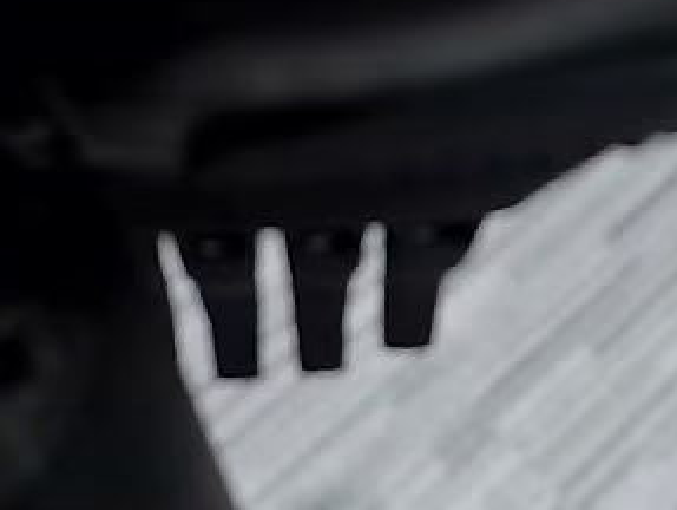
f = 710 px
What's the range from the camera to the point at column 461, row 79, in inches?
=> 2.4 inches.
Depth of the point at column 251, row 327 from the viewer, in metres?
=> 0.120 metres.
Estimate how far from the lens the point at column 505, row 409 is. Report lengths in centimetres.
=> 65.4 centimetres.
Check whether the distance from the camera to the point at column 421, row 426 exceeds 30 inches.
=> No.
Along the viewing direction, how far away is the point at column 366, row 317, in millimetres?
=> 675 millimetres.
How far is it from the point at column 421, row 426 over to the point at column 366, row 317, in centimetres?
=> 11.4 centimetres.
